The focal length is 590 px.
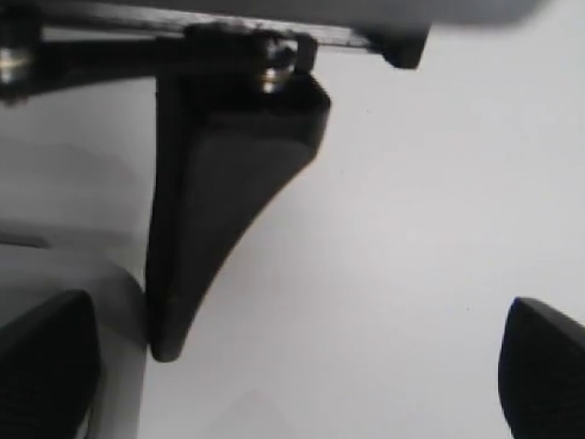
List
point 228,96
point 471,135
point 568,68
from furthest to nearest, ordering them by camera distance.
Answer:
point 568,68
point 471,135
point 228,96

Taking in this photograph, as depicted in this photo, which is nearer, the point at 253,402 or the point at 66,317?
the point at 66,317

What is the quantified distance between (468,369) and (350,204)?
6.1 cm

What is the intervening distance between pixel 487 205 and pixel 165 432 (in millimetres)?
124

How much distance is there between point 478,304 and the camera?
188 mm

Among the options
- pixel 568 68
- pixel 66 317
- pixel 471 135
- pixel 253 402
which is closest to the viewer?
pixel 66 317

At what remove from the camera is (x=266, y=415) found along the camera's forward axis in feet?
0.51

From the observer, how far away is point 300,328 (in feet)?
0.54

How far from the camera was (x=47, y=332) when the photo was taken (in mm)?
100

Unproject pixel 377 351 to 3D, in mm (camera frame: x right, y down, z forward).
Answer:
(24, 38, 171)

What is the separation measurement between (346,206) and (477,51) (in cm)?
8.5

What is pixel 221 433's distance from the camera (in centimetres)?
15.0

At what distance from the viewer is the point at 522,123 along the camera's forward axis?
0.21 meters

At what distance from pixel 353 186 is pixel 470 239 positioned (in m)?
0.04

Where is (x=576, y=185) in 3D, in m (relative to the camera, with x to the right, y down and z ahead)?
(0.103, -0.012, 0.216)

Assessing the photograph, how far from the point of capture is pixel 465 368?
0.593 feet

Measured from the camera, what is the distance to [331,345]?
166 millimetres

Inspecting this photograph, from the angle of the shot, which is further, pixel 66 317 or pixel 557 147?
pixel 557 147

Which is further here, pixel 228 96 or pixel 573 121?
pixel 573 121

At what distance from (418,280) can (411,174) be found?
0.114ft

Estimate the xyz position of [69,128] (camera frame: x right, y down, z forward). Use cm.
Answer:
(-5.9, -2.4, 15.6)

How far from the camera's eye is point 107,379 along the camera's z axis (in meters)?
0.12
